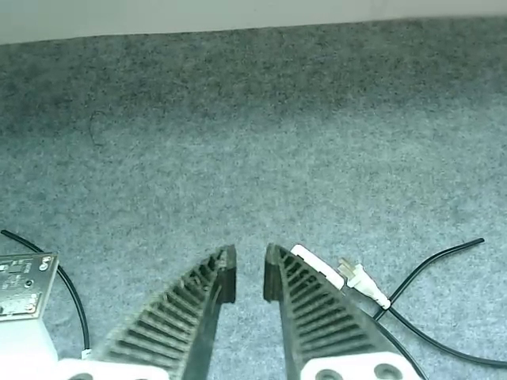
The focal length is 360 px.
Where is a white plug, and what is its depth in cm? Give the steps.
Location: (360, 281)
Edges: (341, 258), (376, 303)
Size in the image = sqrt((376 - 341)^2 + (303 - 258)^2) = 57 px
Physical size: about 4.5 cm
Distance from the camera = focal length * physical size / size in the image = 360 * 4.5 / 57 = 28.4 cm
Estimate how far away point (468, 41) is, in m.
0.379
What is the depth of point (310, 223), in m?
0.316
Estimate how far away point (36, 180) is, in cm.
31.4
